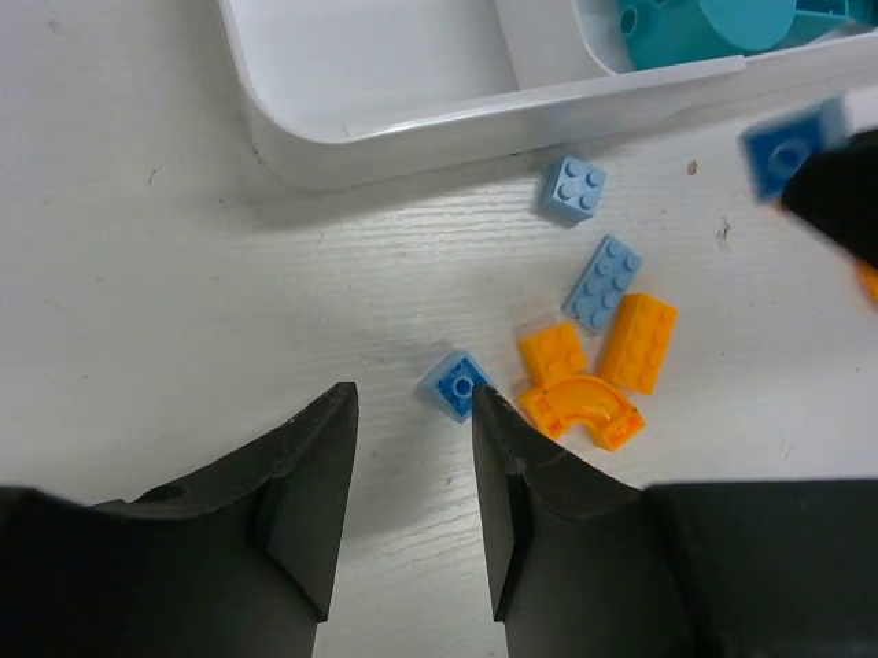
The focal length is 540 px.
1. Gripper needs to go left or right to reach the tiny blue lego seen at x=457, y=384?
right
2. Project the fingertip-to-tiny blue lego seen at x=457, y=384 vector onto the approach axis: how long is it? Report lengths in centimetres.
1.0
